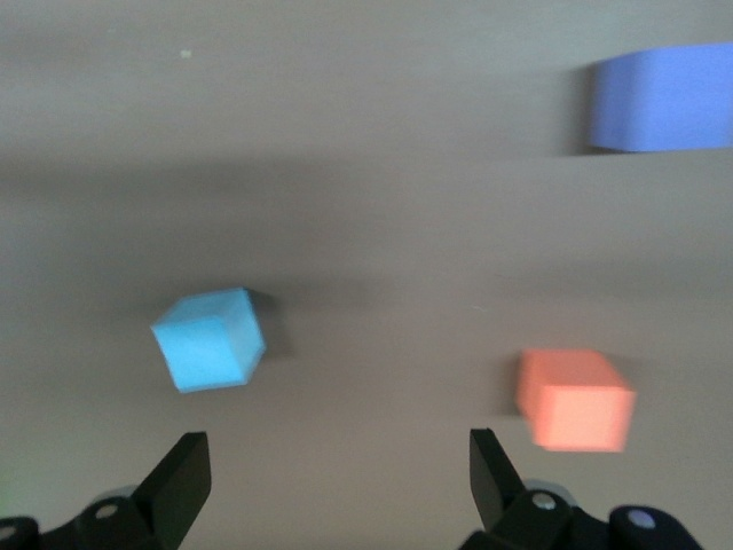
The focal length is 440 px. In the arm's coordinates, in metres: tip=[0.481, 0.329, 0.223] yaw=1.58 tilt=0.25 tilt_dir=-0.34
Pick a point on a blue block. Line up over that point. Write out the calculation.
Blue block: at (210, 339)
Where the gripper would land: (376, 254)
Error right in the picture ≈ -0.126 m
Error up in the picture ≈ -0.050 m
Picture right, in the arm's axes = (cos(yaw), sin(yaw)) = (cos(1.58), sin(1.58)) = (-0.009, 1.000)
Picture up, in the arm's axes = (-sin(yaw), cos(yaw)) = (-1.000, -0.009)
Move = error right · picture right + error up · picture up = -0.126 · (-0.009, 1.000) + (-0.050) · (-1.000, -0.009) = (0.051, -0.126) m
Goal = tip + move = (0.481, 0.329) + (0.051, -0.126) = (0.532, 0.203) m
Length of the move = √(0.051² + (-0.126)²) = 0.136 m
Lined up already (within 0.02 m)? 0.136 ≥ 0.02, so no
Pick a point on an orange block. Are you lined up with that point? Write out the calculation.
Orange block: at (576, 400)
Where the gripper would land: (376, 254)
Error right in the picture ≈ 0.162 m
Error up in the picture ≈ -0.103 m
Picture right, in the arm's axes = (cos(yaw), sin(yaw)) = (cos(1.58), sin(1.58)) = (-0.009, 1.000)
Picture up, in the arm's axes = (-sin(yaw), cos(yaw)) = (-1.000, -0.009)
Move = error right · picture right + error up · picture up = 0.162 · (-0.009, 1.000) + (-0.103) · (-1.000, -0.009) = (0.102, 0.163) m
Goal = tip + move = (0.481, 0.329) + (0.102, 0.163) = (0.583, 0.492) m
Length of the move = √(0.102² + 0.163²) = 0.192 m
Lined up (within 0.02 m)? 0.192 ≥ 0.02, so no
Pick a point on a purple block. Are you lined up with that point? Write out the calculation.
Purple block: at (662, 99)
Where the gripper would land: (376, 254)
Error right in the picture ≈ 0.180 m
Error up in the picture ≈ 0.119 m
Picture right, in the arm's axes = (cos(yaw), sin(yaw)) = (cos(1.58), sin(1.58)) = (-0.009, 1.000)
Picture up, in the arm's axes = (-sin(yaw), cos(yaw)) = (-1.000, -0.009)
Move = error right · picture right + error up · picture up = 0.180 · (-0.009, 1.000) + 0.119 · (-1.000, -0.009) = (-0.121, 0.179) m
Goal = tip + move = (0.481, 0.329) + (-0.121, 0.179) = (0.360, 0.508) m
Length of the move = √((-0.121)² + 0.179²) = 0.216 m
Lined up (within 0.02 m)? 0.216 ≥ 0.02, so no
